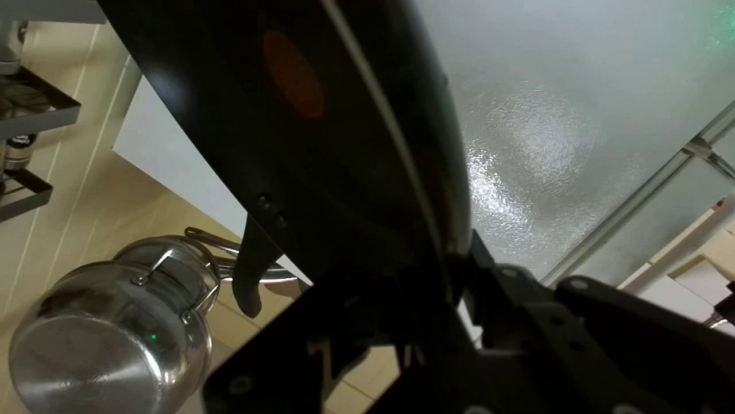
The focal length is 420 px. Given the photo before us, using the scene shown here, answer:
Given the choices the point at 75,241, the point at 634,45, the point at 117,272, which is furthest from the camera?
the point at 75,241

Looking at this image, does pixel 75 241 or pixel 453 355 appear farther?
pixel 75 241

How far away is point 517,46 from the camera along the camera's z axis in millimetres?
495

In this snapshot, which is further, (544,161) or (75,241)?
(75,241)

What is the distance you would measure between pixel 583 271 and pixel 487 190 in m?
0.180

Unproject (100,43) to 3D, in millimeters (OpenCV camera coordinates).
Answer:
(-353, -215, 550)

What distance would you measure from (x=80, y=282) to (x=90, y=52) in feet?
0.975

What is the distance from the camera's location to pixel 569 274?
0.592 metres

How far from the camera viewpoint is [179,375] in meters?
0.553

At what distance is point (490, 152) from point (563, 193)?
112mm

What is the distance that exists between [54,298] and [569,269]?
679mm

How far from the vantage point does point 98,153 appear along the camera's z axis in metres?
0.696

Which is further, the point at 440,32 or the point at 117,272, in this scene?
the point at 117,272

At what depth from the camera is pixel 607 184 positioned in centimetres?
54.1

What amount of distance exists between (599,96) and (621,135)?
58 millimetres

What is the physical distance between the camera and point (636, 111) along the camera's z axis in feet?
1.656

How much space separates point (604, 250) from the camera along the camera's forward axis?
0.573 m

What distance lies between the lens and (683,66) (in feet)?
1.574

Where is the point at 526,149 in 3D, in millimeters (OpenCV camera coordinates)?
(199, -75, 540)

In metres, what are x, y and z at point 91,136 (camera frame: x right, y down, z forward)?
(-0.434, -0.112, 0.654)

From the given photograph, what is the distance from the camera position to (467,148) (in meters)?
0.549

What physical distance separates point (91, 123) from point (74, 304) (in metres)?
0.277

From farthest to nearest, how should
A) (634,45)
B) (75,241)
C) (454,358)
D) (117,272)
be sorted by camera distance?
(75,241) → (117,272) → (634,45) → (454,358)
